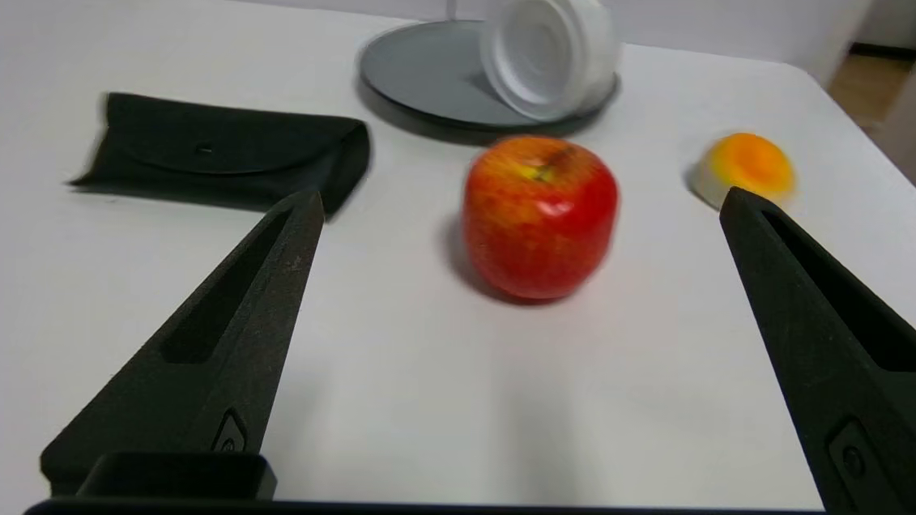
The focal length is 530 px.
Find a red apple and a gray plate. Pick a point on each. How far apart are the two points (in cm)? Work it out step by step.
Red apple: at (540, 193), depth ≈ 23.6 cm
Gray plate: at (422, 68), depth ≈ 49.1 cm
Offset across the image ≈ 15.6 cm
Depth offset = 49.1 - 23.6 = 25.5 cm
Total distance = √(offset across the image² + depth offset²) = √(15.6² + 25.5²) = 29.9 cm
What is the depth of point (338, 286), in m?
0.272
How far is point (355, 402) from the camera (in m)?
0.221
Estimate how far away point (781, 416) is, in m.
0.230
